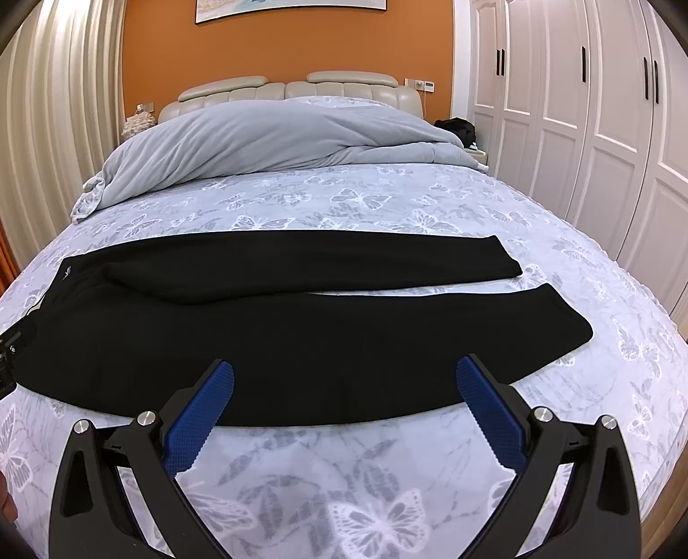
Q: between the surface at [480, 183] and the surface at [519, 112] which is further from camera
A. the surface at [480, 183]
B. the surface at [519, 112]
A: B
Q: Say how far the surface at [480, 183] is from the surface at [344, 94].
A. 229 cm
B. 115 cm
A: B
Q: Determine whether the surface at [344, 94] is located at a distance greater than 200 cm from the camera.
A. No
B. Yes
A: A
Q: Please verify whether the lens is less than 54 cm from the surface at [289, 373].
A. Yes
B. No
A: A
Q: how far is it the surface at [174, 246] to the surface at [519, 112]
A. 196 cm
B. 130 cm
C. 86 cm
A: A
Q: which one closer to camera, the surface at [236, 98] or the surface at [452, 441]?
A. the surface at [452, 441]
B. the surface at [236, 98]
A: A
Q: In the actual world, the surface at [289, 373] is how far from the surface at [236, 98]?
A. 182 cm
B. 396 cm
C. 268 cm
A: A
